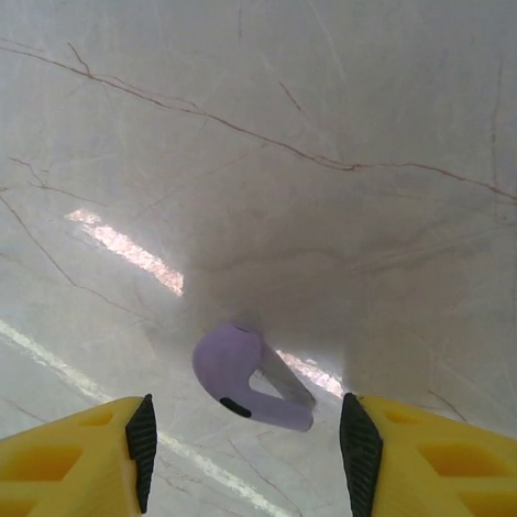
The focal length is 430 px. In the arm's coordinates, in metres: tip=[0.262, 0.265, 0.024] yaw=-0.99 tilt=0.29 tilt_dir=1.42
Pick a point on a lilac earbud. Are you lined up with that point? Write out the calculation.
Lilac earbud: at (227, 355)
Going straight down, the gripper lands at: (251, 405)
Gap right in the image ≈ -0.006 m
Gap up in the image ≈ 0.011 m
Image right, in the arm's axes = (cos(yaw), sin(yaw)) = (cos(-0.99), sin(-0.99)) = (0.549, -0.836)
Image up, in the arm's axes = (-sin(yaw), cos(yaw)) = (0.836, 0.549)
Move = gap right × image right + gap up × image up = -0.006 × (0.549, -0.836) + 0.011 × (0.836, 0.549) = (0.006, 0.011) m
New position = tip + move = (0.262, 0.265) + (0.006, 0.011) = (0.268, 0.276) m
Distance to move = √(0.006² + 0.011²) = 0.013 m
Lined up (within 0.02 m)? 0.013 < 0.02, so yes
